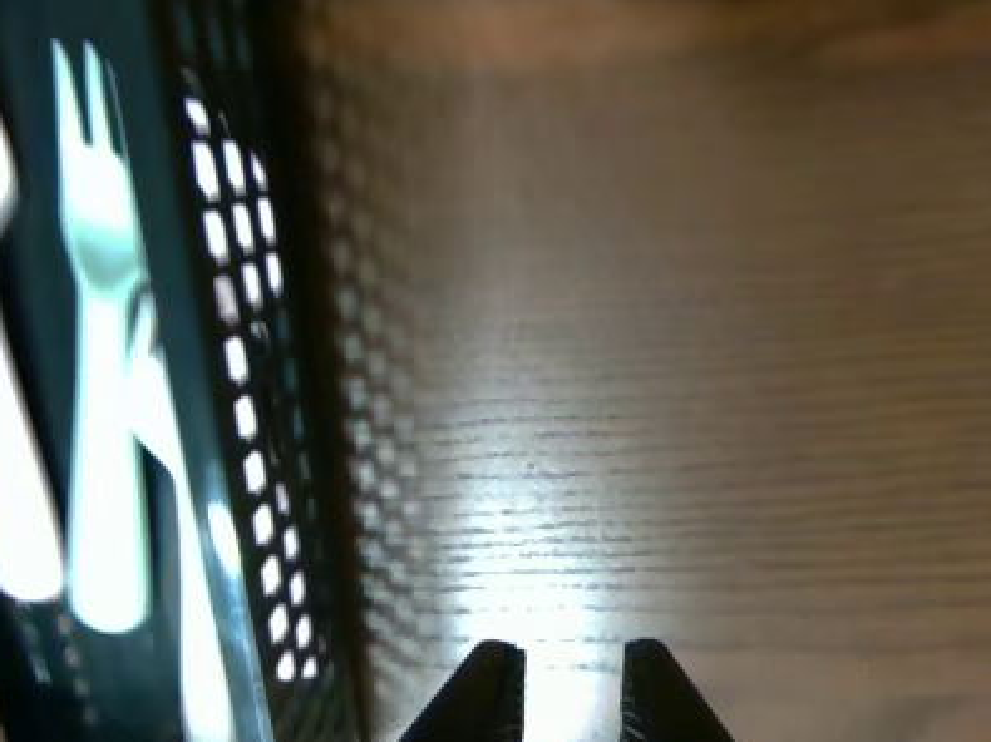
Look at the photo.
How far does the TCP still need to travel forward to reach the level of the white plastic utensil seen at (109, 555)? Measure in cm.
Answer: Approx. 12.3 centimetres.
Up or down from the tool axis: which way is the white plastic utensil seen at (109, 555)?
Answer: It's down.
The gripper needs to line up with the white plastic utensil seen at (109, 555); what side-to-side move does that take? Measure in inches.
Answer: Best guess: 5.3 inches to the left.
